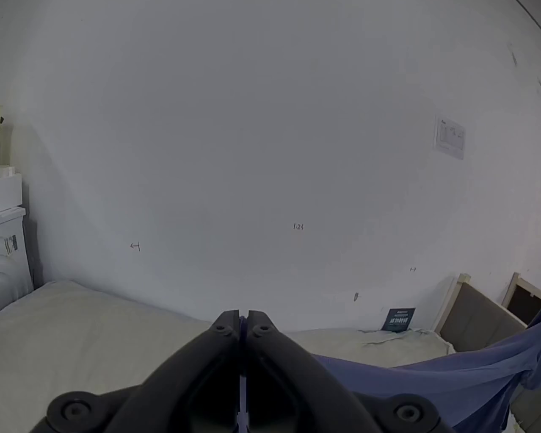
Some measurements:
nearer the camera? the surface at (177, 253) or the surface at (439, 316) surface at (177, 253)
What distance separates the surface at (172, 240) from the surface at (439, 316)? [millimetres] 1412
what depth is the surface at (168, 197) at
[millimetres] 849
